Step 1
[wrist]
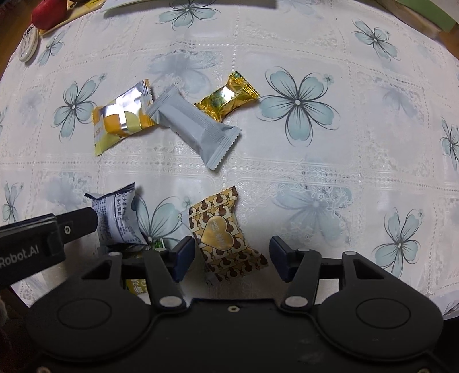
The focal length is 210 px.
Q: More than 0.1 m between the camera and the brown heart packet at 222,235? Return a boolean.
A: true
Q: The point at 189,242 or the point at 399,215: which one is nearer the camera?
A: the point at 189,242
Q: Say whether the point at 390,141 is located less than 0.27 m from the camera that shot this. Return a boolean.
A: true
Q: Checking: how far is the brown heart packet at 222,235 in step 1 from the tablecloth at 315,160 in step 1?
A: around 0.101 m
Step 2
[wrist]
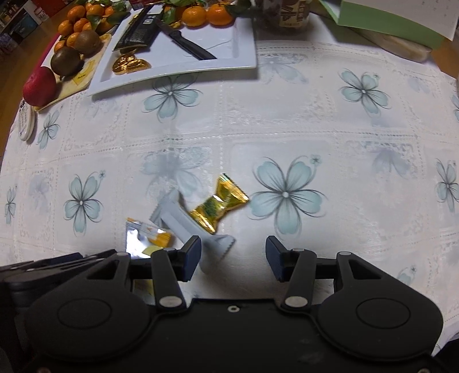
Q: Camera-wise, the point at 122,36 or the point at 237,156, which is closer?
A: the point at 237,156
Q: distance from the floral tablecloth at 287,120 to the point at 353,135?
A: around 0.078 m
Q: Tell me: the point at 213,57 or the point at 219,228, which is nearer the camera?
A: the point at 219,228
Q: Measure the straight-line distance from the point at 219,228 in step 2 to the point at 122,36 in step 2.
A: around 0.340 m
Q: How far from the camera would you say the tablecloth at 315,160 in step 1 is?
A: around 0.176 m
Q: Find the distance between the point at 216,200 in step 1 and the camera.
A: around 0.162 m
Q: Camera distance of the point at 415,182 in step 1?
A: around 0.173 m
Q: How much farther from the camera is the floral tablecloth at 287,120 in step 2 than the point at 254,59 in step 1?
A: 0.034 m
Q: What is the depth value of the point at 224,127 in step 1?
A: around 0.163 m
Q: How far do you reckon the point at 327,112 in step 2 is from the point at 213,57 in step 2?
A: around 0.157 m
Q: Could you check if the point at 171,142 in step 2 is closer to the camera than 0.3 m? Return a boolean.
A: true
